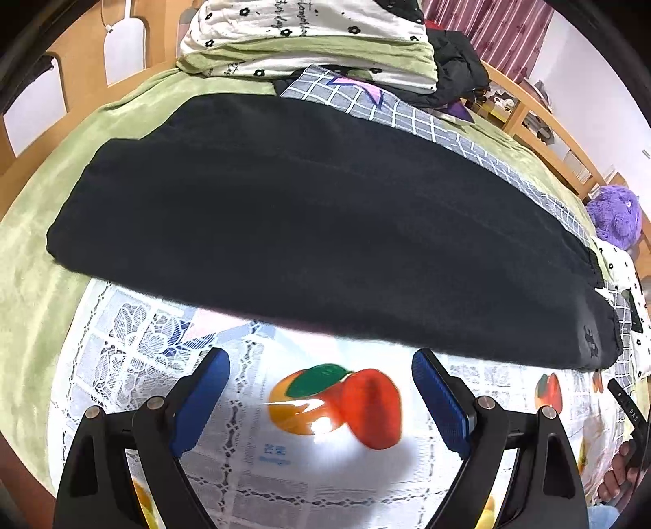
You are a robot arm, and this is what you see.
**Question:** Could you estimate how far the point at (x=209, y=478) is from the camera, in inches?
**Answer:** 3.8 in.

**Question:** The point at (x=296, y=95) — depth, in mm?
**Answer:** 361 mm.

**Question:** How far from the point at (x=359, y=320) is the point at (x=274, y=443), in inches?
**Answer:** 3.7 in.

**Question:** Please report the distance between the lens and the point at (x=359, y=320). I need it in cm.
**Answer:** 16.3 cm.

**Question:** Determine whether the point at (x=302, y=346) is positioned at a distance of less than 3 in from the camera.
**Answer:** Nope.

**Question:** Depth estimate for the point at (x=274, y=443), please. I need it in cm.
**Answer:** 11.6 cm.

